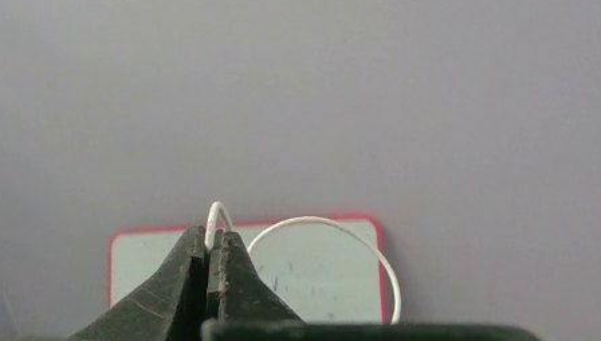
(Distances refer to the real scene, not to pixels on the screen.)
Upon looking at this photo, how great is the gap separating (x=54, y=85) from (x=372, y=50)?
46.8cm

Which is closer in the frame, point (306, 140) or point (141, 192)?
point (306, 140)

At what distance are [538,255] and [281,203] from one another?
1.080 ft

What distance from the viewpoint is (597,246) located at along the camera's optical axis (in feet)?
2.334

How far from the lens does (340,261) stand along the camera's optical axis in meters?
0.778

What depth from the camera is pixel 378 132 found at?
72.6 cm

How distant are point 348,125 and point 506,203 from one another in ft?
0.683

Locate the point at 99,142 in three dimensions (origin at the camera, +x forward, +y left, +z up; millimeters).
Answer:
(853, 304, 41)

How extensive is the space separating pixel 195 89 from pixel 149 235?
243mm

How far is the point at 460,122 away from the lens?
2.270ft

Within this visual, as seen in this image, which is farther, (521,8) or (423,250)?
(423,250)

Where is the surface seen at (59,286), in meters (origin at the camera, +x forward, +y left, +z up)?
(1.024, 0.442, -0.213)

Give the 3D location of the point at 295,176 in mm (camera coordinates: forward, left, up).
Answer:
(788, 9, -8)

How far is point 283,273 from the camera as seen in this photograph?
2.614ft

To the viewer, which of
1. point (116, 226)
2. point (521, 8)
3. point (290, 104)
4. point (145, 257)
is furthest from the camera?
point (116, 226)

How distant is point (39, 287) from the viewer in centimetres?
104.1

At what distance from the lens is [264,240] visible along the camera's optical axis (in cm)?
80.8

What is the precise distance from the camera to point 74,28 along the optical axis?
772mm

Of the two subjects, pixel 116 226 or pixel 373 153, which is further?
pixel 116 226

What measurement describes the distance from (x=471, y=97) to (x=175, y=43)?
1.211 ft

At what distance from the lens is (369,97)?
709 mm

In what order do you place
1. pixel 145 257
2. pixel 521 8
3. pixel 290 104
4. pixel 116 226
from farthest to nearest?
pixel 116 226 → pixel 145 257 → pixel 290 104 → pixel 521 8

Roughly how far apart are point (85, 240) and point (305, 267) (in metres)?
0.405
